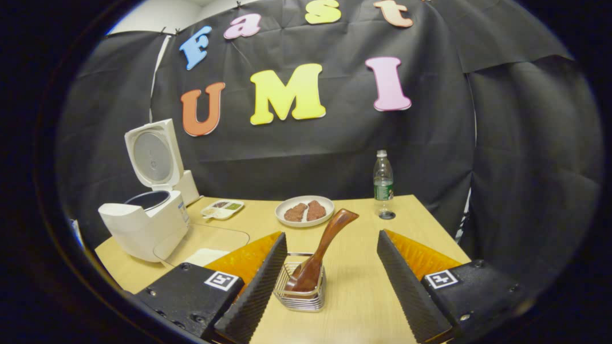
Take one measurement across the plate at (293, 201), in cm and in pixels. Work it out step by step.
Physical size: about 19.9 cm
Edge pixels: (275, 215), (334, 207)
Size in the image = sqrt((334 - 275)^2 + (215 - 207)^2) = 60 px
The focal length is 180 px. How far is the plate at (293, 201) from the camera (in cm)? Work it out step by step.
Depth = focal length * physical size / size in the image = 180 * 19.9 / 60 = 59.7 cm
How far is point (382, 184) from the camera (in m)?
0.514
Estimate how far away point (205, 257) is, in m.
0.313
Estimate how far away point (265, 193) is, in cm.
81.5
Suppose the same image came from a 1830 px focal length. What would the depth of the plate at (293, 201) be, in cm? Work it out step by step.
Depth = focal length * physical size / size in the image = 1830 * 19.9 / 60 = 607.0 cm
